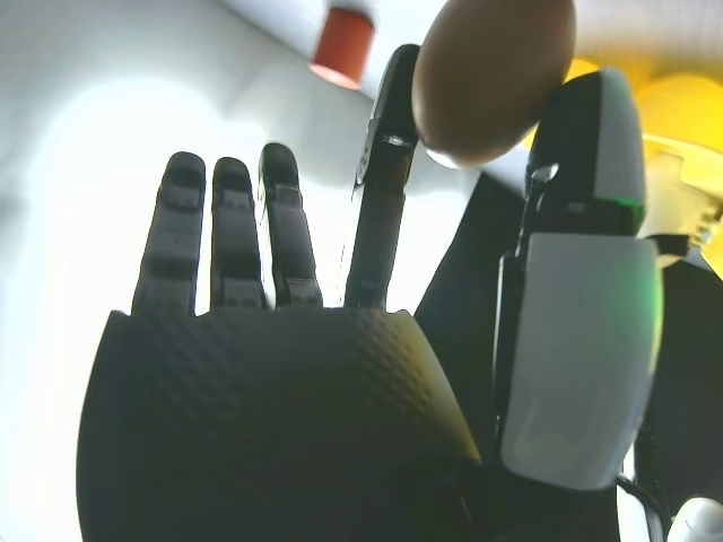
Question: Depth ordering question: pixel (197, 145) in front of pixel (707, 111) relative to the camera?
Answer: No.

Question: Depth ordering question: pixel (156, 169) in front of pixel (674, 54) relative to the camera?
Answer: No.

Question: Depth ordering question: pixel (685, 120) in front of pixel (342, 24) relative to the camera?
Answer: Yes.

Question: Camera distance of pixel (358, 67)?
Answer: 0.185 m.

